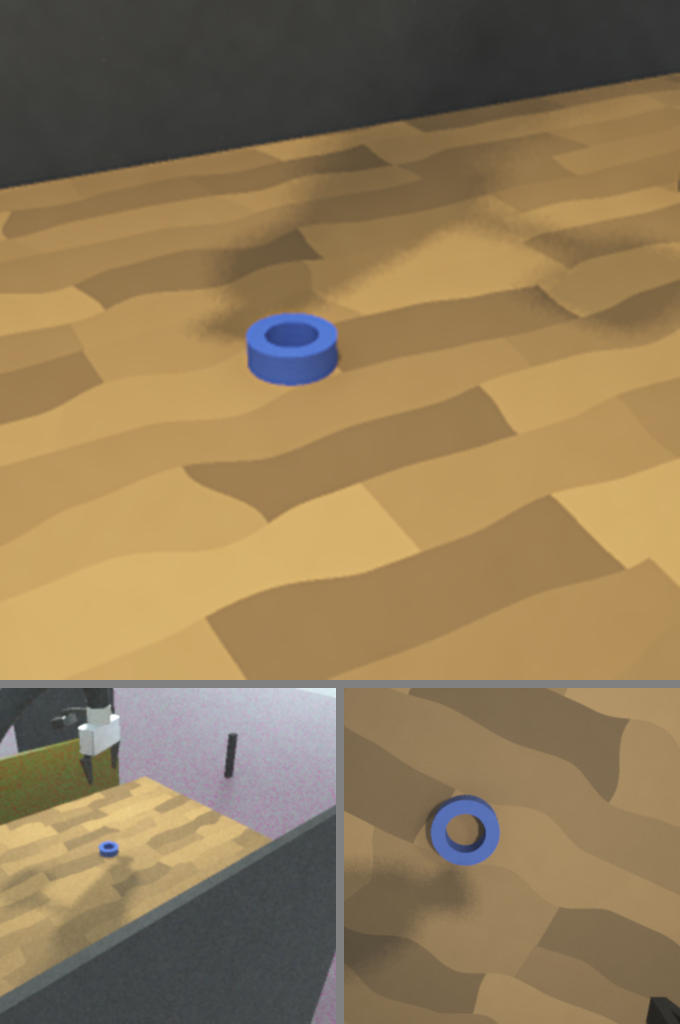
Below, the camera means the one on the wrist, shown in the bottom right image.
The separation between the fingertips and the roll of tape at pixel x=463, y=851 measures 212 mm.
